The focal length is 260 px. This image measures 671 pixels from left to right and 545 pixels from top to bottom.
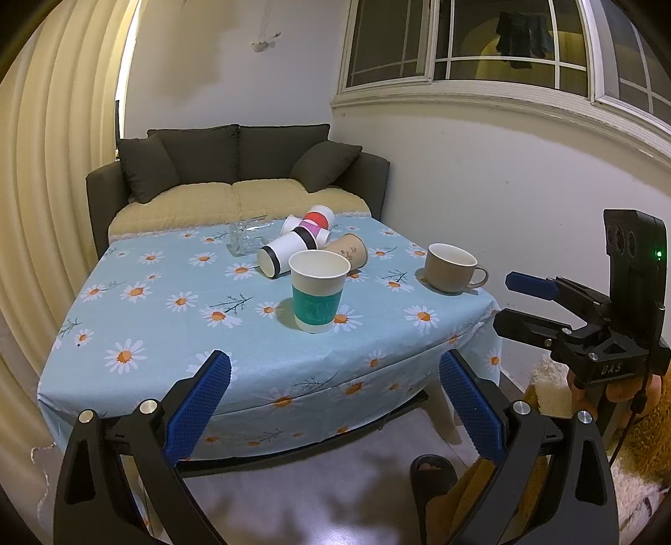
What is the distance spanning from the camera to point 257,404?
0.276 meters

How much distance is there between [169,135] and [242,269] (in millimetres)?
1192

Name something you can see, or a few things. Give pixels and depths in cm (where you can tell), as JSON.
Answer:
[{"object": "beige mug", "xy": [451, 268], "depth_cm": 43.1}, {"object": "blue daisy tablecloth", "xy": [167, 310], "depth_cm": 33.1}, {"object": "teal sleeve", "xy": [317, 310], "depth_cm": 31.6}, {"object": "clear glass", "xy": [245, 237]}, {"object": "dark sofa", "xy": [238, 170], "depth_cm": 135.4}]

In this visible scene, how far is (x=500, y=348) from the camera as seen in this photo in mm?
467

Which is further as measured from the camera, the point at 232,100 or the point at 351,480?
the point at 232,100

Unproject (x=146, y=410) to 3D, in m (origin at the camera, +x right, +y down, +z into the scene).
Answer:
(-0.062, 0.044, 0.059)

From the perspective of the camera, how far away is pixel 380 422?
628mm

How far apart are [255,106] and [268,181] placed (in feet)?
1.870

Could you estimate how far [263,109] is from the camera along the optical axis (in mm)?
1364

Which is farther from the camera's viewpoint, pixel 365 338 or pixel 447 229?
pixel 447 229

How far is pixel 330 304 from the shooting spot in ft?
1.042

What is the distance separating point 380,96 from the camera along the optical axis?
3.553 ft

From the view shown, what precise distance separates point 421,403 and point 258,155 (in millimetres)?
1441

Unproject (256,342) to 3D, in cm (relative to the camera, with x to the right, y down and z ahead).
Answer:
(-10.0, 8.7, 31.0)

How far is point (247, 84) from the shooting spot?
123.6 cm

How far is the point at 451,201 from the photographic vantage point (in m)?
0.881

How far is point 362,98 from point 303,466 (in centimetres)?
163.7
